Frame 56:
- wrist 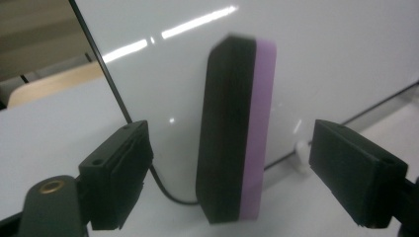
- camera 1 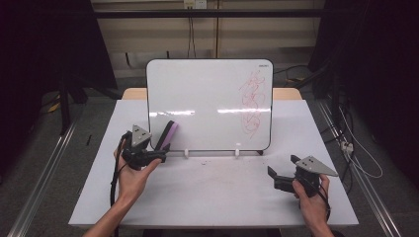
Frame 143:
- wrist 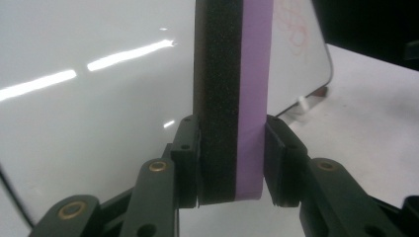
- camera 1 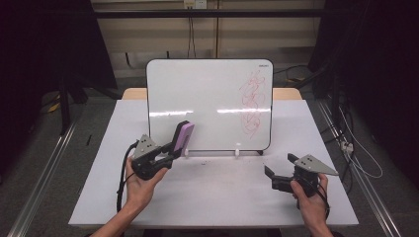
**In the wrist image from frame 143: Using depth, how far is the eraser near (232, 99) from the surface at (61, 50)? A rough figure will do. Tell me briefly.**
Just about 5 in.

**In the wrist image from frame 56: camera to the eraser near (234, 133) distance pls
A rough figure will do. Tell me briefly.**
About 5 in.

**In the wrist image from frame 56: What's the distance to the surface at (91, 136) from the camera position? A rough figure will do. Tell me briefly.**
Looks like 10 in.

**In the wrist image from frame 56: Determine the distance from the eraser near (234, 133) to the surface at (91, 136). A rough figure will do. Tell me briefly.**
~8 in

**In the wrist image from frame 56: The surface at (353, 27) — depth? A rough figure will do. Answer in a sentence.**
The surface at (353, 27) sits about 8 in away.

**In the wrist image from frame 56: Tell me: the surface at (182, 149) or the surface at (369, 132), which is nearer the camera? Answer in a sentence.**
That would be the surface at (182, 149).

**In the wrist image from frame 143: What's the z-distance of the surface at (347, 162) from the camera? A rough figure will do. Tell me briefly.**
Close to 10 in.

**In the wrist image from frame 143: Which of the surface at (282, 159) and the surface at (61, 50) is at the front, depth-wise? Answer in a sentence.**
The surface at (282, 159) is closest.

